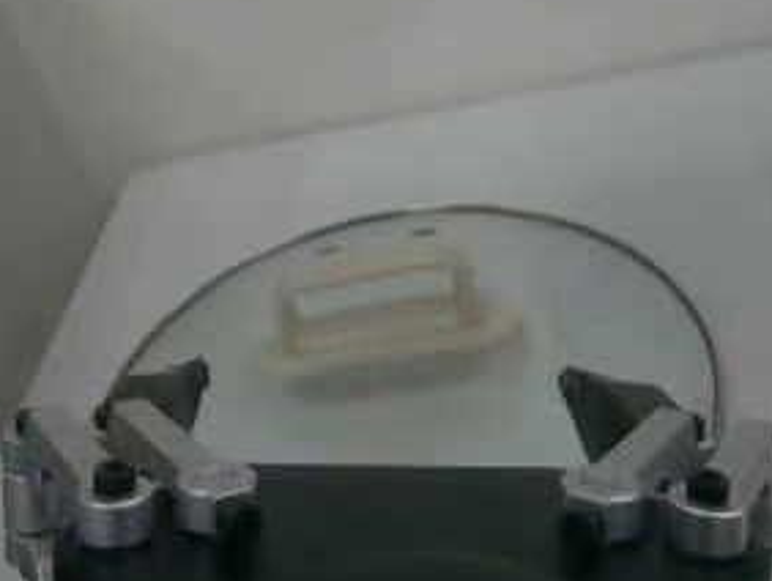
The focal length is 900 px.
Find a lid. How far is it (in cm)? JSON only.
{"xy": [387, 341], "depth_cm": 38.1}
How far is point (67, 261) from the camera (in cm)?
71.0
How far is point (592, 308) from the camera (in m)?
0.424
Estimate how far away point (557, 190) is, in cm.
52.4
